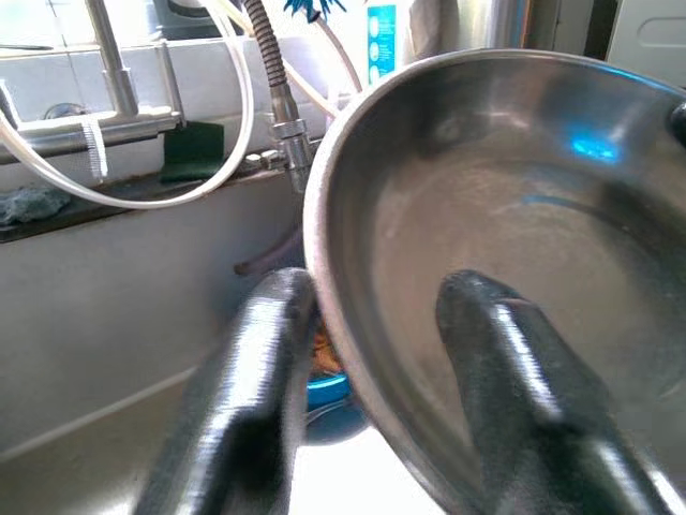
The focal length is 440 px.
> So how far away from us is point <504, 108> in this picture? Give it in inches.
7.2
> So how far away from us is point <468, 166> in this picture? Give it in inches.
7.1
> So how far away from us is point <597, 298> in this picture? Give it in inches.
6.4
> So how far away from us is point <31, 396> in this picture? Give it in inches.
16.6
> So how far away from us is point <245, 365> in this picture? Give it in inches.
2.5
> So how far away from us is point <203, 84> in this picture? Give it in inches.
17.8
